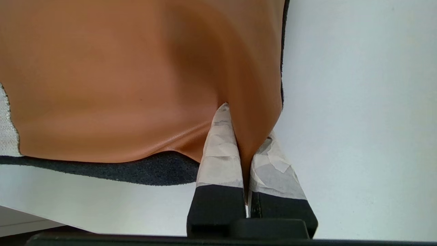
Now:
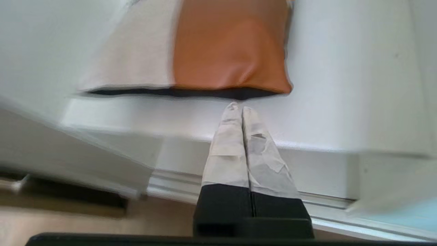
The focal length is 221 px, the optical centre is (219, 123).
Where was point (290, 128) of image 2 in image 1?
out of view
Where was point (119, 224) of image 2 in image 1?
out of view
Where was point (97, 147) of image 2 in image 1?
out of view
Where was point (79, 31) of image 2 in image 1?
out of view
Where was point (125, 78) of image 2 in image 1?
out of view
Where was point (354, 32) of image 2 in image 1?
[400, 55]
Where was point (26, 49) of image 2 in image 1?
out of view
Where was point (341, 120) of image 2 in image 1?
out of view
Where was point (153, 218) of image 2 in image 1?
out of view
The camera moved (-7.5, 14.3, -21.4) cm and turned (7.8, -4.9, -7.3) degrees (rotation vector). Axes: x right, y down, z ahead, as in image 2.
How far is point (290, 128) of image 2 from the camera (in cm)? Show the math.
Same point in image 1: out of view, so can't triangulate
Depth by eye: about 33.9 cm
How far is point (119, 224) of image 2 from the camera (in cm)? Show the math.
Same point in image 1: out of view, so can't triangulate
Depth by eye: about 91.9 cm
